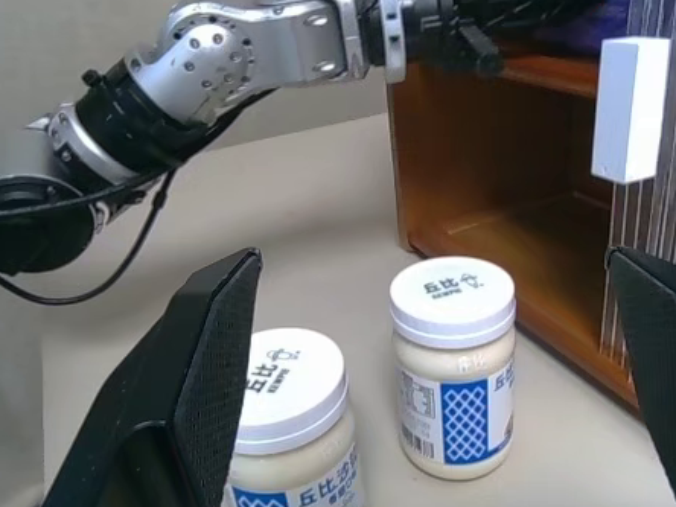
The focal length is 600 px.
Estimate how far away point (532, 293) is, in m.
0.368
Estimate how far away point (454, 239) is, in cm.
44.1
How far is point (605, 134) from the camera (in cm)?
24.0
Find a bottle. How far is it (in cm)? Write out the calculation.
Pixel: (452, 303)
Edge pixels: (452, 258), (452, 478)
Apparent size = 478 − 258 = 220 px
Real size ≈ 10.1 cm
Depth = focal length × real size ÷ apparent size = 600 × 10.1 ÷ 220 = 27.5 cm
